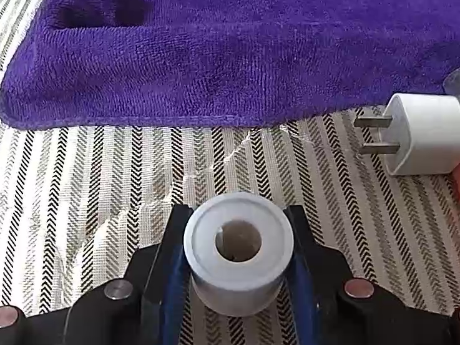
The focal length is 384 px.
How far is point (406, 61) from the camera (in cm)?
14.8
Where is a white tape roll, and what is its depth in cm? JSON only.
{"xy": [237, 250], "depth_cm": 10.4}
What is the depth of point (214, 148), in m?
0.15
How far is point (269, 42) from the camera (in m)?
0.14
